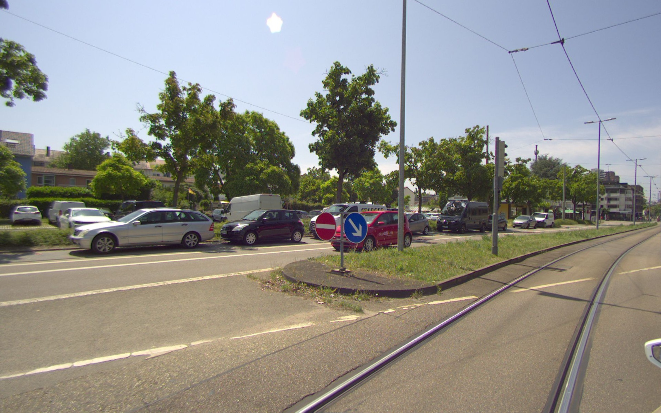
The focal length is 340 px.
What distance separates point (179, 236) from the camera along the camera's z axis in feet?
40.1

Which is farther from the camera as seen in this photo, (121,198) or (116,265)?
(121,198)

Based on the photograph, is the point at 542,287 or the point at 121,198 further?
the point at 121,198

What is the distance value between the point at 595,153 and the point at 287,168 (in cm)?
3410

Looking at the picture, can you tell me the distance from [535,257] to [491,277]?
4714 mm

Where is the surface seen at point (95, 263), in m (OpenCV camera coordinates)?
(-6.21, 1.37, 8.88)

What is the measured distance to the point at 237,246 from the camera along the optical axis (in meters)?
13.5

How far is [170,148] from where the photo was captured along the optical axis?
15310 mm

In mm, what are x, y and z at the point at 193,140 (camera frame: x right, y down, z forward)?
(-5758, -2715, 13991)

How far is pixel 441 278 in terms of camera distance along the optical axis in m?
6.97

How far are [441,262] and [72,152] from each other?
3613 inches

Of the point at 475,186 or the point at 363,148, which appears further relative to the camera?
the point at 475,186

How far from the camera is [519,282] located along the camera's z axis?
749 cm

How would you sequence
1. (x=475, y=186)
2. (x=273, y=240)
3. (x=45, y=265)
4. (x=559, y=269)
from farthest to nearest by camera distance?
1. (x=475, y=186)
2. (x=273, y=240)
3. (x=559, y=269)
4. (x=45, y=265)

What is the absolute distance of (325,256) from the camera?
8.94 m

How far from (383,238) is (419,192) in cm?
1717

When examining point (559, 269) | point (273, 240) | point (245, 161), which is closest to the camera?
point (559, 269)

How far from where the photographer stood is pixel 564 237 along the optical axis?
1927cm

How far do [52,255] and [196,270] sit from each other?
576cm

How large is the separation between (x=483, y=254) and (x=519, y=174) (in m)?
43.2

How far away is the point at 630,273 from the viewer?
8885 millimetres

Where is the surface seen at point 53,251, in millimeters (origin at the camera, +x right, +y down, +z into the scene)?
(-8997, 1324, 10907)

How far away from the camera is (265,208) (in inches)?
956
